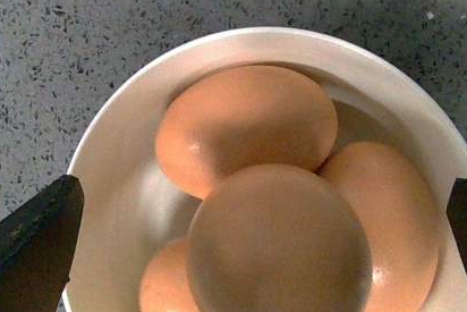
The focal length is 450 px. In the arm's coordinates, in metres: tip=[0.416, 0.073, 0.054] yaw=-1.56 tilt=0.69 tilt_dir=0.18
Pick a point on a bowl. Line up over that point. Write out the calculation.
Bowl: at (136, 211)
Going straight down, the gripper lands at: (256, 190)
Offset right in the image ≈ -0.043 m
Offset up in the image ≈ -0.011 m
Image right, in the arm's axes = (cos(yaw), sin(yaw)) = (cos(-1.56), sin(-1.56)) = (0.011, -1.000)
Image up, in the arm's axes = (-sin(yaw), cos(yaw)) = (1.000, 0.011)
Move = offset right × image right + offset up × image up = -0.043 × (0.011, -1.000) + (-0.011) × (1.000, 0.011) = (-0.011, 0.043) m
Target = tip + move = (0.416, 0.073) + (-0.011, 0.043) = (0.405, 0.116) m
Length of the move = √((-0.011)² + 0.043²) = 0.044 m
Lined up already (within 0.02 m)? 0.044 ≥ 0.02, so no
